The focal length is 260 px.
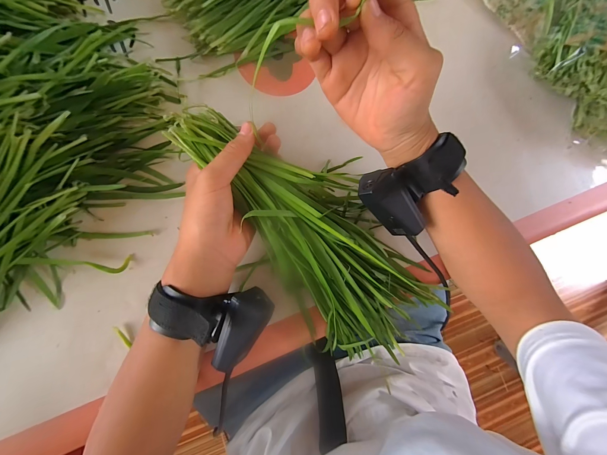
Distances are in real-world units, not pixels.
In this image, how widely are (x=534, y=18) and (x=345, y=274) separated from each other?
40.2 centimetres

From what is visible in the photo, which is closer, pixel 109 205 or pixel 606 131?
pixel 109 205

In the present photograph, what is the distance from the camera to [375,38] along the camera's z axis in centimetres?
15.1

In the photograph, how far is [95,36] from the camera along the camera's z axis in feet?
0.832

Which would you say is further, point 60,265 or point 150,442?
point 60,265

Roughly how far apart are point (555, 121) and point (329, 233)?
0.325 m

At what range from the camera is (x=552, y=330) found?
0.660ft

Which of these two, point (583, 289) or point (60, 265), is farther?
point (583, 289)

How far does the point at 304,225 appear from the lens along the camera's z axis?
0.757 feet

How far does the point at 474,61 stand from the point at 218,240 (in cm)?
37.1

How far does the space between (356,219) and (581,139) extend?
0.299m

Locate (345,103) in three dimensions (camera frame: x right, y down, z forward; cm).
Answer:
(3.4, -10.0, 21.0)

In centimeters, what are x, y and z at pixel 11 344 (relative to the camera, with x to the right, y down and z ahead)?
(-26.4, 10.6, 23.3)

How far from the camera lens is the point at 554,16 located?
0.323m

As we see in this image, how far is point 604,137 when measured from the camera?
1.032 feet

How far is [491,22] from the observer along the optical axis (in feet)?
1.036

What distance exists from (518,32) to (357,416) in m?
0.501

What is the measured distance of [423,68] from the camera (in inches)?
6.32

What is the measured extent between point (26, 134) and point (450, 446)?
1.329 ft

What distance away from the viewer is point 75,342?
0.241 m

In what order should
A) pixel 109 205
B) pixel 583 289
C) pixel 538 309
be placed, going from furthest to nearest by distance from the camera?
1. pixel 583 289
2. pixel 109 205
3. pixel 538 309

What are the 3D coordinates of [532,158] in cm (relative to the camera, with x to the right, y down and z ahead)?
(28.3, -8.5, 31.9)

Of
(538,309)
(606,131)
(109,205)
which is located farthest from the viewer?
(606,131)
